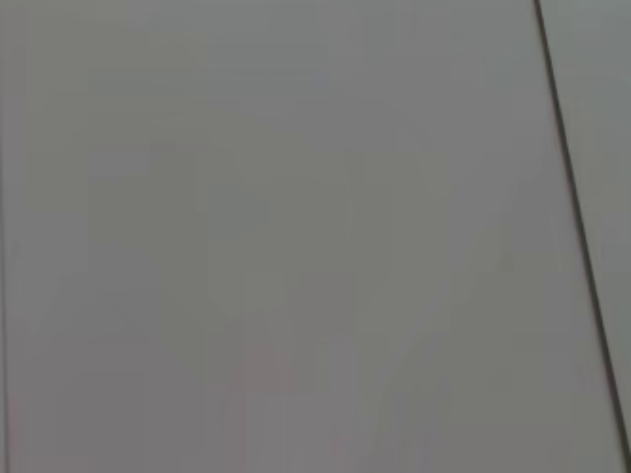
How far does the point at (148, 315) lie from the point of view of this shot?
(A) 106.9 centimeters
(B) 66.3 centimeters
(B) 66.3 centimeters
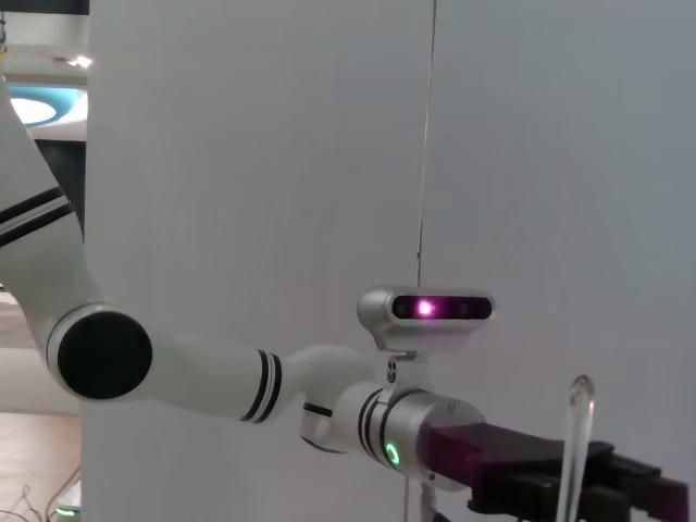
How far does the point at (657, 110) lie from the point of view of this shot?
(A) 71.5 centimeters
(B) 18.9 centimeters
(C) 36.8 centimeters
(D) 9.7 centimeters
(A) 71.5 centimeters
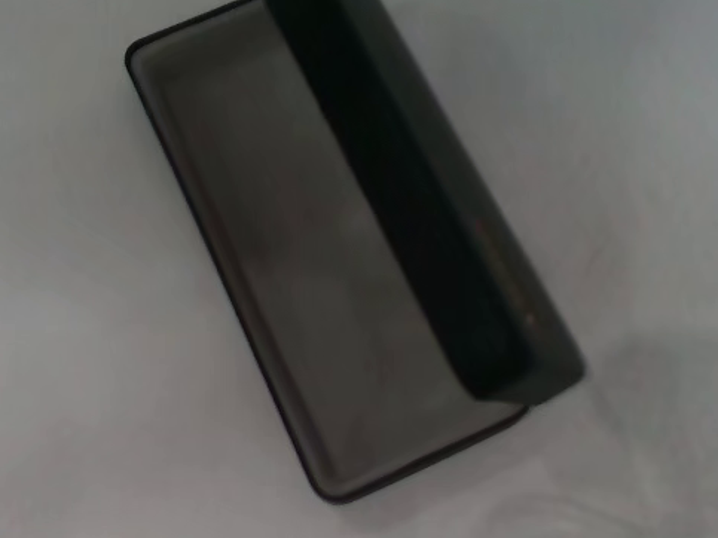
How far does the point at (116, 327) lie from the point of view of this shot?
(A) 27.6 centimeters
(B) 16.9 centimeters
(A) 27.6 centimeters
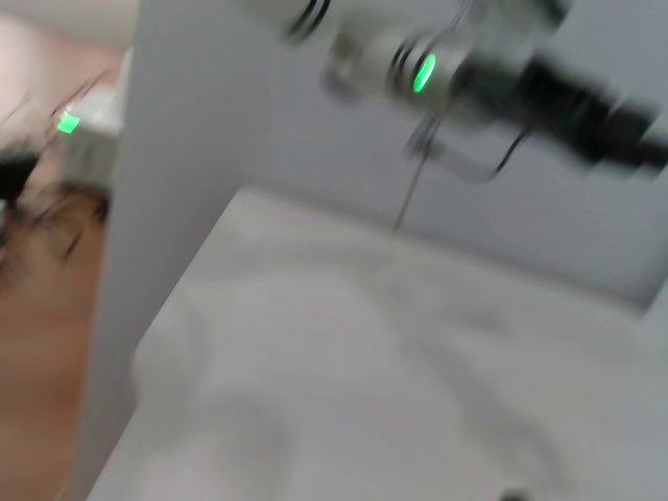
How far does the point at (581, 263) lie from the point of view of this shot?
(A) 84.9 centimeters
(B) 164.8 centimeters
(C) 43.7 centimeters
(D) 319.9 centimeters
(A) 84.9 centimeters
